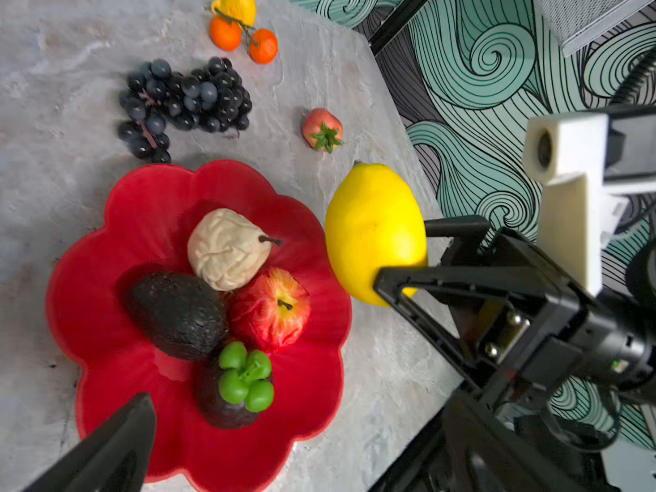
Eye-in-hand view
the beige pear camera distance ... 25 cm
distance camera to the red apple ... 25 cm
length of the dark avocado ... 8 cm
d(the mangosteen at (233, 392), the beige pear at (224, 248)) ... 10 cm
